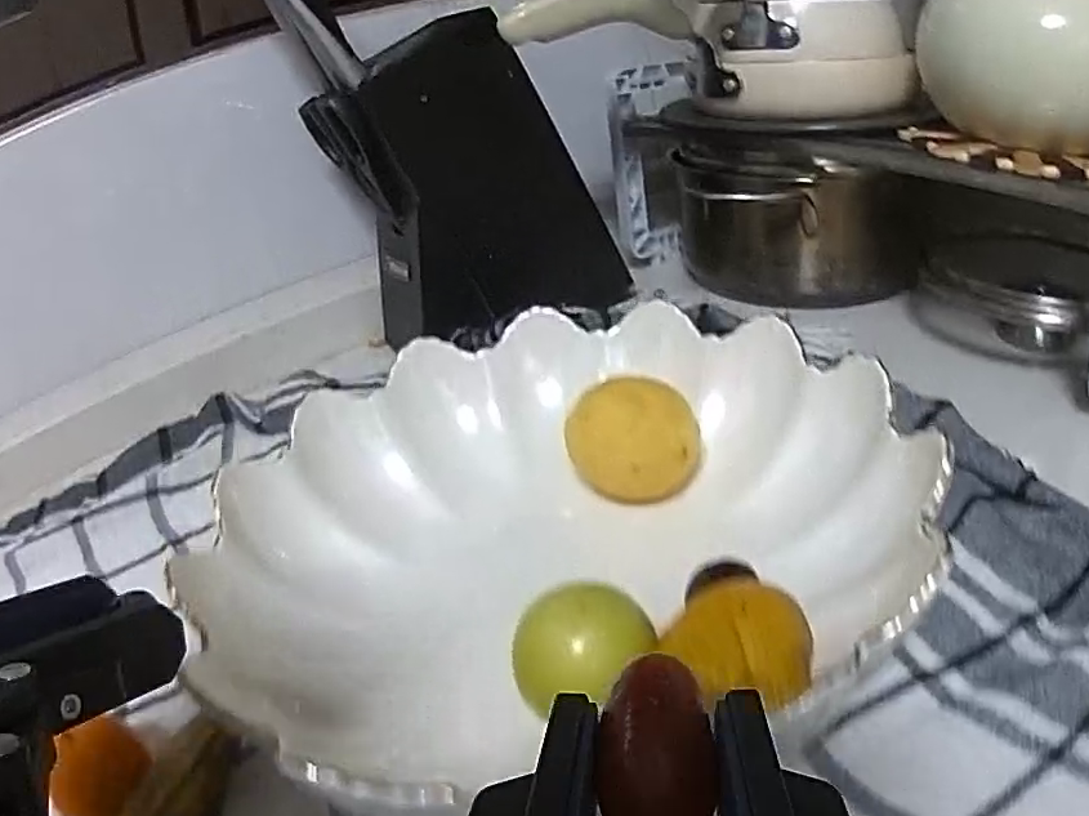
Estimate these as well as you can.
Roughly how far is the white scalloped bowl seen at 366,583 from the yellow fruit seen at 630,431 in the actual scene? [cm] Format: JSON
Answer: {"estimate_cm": 13}
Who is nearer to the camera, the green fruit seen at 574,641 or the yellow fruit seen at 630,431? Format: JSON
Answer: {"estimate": "green fruit"}
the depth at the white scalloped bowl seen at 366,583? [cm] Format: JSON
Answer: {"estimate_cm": 33}
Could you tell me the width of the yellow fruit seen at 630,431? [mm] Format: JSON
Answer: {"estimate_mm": 59}
